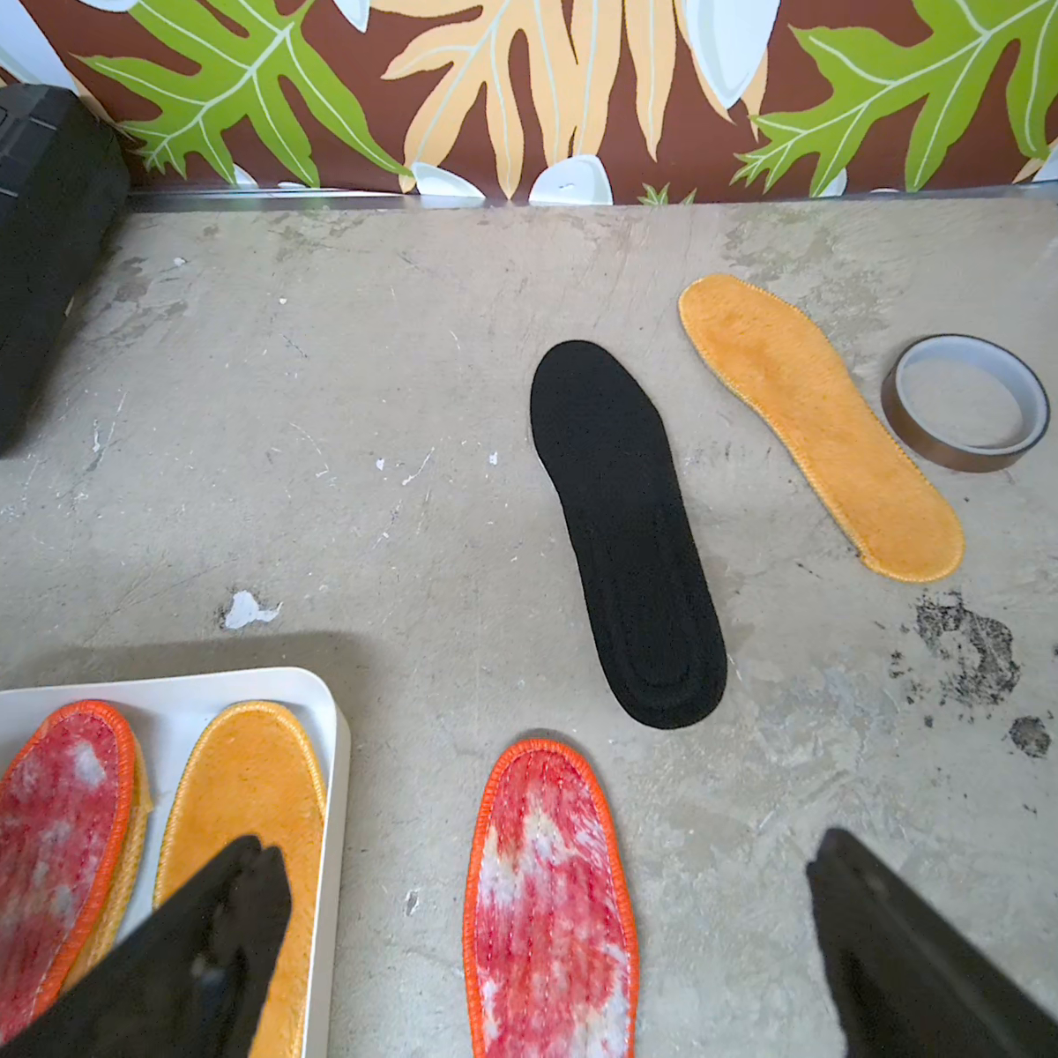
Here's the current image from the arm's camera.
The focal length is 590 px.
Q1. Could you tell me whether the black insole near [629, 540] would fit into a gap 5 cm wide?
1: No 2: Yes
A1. 1: No

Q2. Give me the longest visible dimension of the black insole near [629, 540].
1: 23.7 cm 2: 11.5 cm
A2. 1: 23.7 cm

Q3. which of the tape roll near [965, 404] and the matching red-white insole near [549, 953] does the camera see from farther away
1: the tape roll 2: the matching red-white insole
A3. 1: the tape roll

